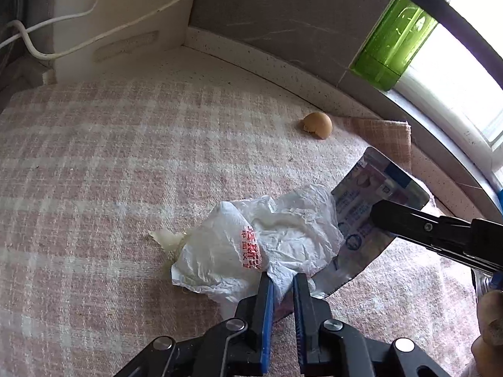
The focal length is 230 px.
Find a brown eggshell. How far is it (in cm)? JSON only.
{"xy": [317, 125], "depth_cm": 28.1}
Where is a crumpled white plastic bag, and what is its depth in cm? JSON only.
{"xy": [258, 243], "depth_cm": 12.5}
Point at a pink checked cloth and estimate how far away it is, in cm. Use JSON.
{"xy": [92, 179], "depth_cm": 14.6}
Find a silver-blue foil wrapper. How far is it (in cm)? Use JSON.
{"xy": [355, 216], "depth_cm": 15.3}
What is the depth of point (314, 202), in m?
0.144
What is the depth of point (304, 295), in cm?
9.4
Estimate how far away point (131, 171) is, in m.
0.166
